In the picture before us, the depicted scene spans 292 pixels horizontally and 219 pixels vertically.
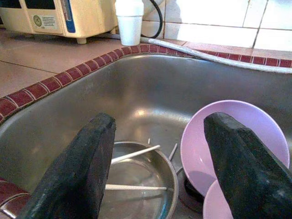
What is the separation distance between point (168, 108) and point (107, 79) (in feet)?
0.469

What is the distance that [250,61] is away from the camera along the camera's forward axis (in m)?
0.316

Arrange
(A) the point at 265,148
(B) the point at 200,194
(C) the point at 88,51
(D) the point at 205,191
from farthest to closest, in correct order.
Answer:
(C) the point at 88,51
(B) the point at 200,194
(D) the point at 205,191
(A) the point at 265,148

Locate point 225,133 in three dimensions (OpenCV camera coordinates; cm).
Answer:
(3.4, 1.1, 7.8)

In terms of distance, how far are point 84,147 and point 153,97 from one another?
0.325 meters

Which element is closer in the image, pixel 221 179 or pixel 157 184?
pixel 221 179

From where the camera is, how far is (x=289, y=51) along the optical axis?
1.140ft

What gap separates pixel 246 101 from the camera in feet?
1.076

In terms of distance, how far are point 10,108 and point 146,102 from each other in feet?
0.812

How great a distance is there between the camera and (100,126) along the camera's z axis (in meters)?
0.079

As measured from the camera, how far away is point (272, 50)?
360 millimetres

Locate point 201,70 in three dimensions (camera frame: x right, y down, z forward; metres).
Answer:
(0.100, -0.067, 0.338)

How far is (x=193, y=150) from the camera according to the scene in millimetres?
268

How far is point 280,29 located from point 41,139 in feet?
1.440

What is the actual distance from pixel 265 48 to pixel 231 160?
38.4 centimetres

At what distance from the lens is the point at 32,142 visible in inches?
7.76

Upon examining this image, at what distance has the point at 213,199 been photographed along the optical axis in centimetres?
20.1

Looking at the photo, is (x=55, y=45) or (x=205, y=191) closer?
(x=205, y=191)

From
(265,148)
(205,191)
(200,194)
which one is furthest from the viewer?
(200,194)

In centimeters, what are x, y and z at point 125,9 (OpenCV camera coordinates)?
(-3.9, -17.8, 33.0)

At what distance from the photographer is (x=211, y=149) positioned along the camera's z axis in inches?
3.71

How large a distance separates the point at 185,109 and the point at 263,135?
5.81 inches
